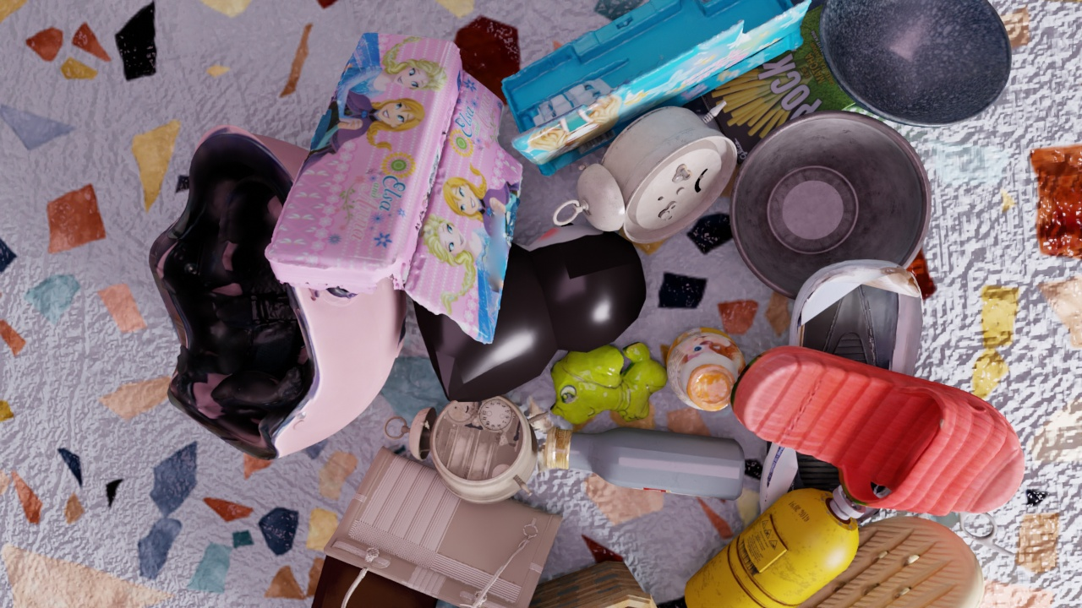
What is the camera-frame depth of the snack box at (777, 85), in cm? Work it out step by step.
Edge pixels: (822, 0), (744, 152)
Physical span across the line of sight ≈ 13.8 cm
Apparent span = √((822 - 744)² + (152 - 0)²) = 171 px
Focal length ≈ 780 px
Depth = focal length · physical span / apparent span = 780 · 13.8 / 171 = 62.9 cm
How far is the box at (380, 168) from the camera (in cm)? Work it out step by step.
Edge pixels: (438, 39), (362, 294)
Physical span across the line of sight ≈ 18.7 cm
Apparent span = √((438 - 362)² + (294 - 39)²) = 266 px
Depth = focal length · physical span / apparent span = 780 · 18.7 / 266 = 54.8 cm
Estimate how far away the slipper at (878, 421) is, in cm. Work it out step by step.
Edge pixels: (733, 397), (1024, 474)
Physical span across the line of sight ≈ 21.7 cm
Apparent span = √((1024 - 733)² + (474 - 397)²) = 301 px
Depth = focal length · physical span / apparent span = 780 · 21.7 / 301 = 56.2 cm
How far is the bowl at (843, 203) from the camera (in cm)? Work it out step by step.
Edge pixels: (729, 207), (931, 206)
Physical span across the line of sight ≈ 15.9 cm
Apparent span = √((931 - 729)² + (207 - 206)²) = 202 px
Depth = focal length · physical span / apparent span = 780 · 15.9 / 202 = 61.4 cm
